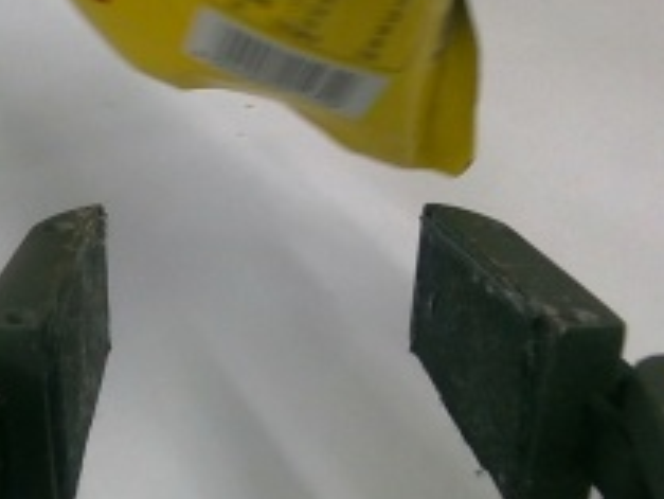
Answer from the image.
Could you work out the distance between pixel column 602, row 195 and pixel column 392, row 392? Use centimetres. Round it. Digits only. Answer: 9
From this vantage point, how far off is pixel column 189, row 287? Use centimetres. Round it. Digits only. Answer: 20
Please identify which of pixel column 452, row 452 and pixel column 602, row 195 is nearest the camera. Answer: pixel column 452, row 452
